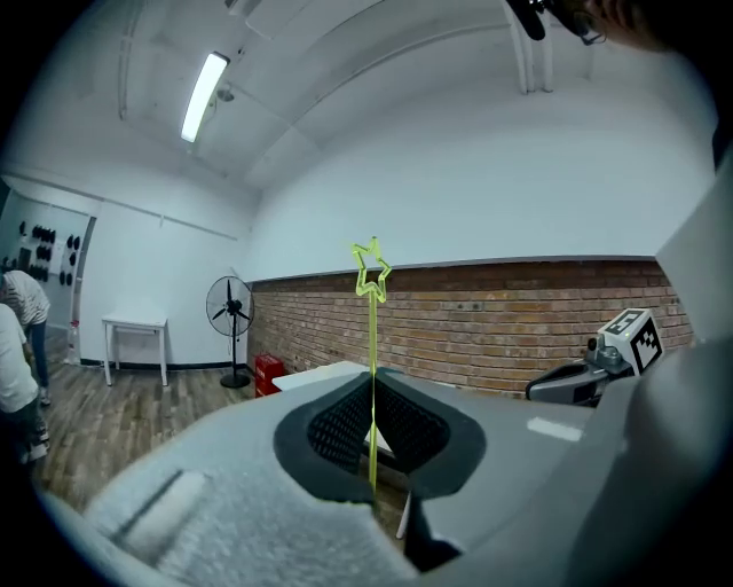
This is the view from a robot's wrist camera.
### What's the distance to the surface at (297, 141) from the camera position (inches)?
Roughly 65.7 inches

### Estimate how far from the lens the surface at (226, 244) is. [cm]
Roughly 226.8 centimeters

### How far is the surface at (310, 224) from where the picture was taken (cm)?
Roughly 155.9 centimeters

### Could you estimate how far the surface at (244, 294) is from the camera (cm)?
Roughly 211.8 centimeters

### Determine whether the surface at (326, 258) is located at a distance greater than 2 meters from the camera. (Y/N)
N

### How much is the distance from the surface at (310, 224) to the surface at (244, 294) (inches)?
Roughly 58.2 inches

